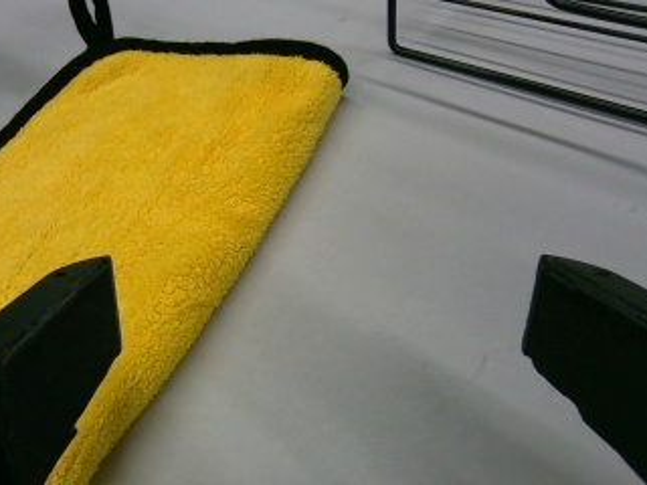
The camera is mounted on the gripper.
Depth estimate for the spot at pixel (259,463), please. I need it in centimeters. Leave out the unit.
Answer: 12.4
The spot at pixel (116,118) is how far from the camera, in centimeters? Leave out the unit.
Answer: 20.0
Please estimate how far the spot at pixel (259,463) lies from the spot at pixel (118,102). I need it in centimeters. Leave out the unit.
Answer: 17.8
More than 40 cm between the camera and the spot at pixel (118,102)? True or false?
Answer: false
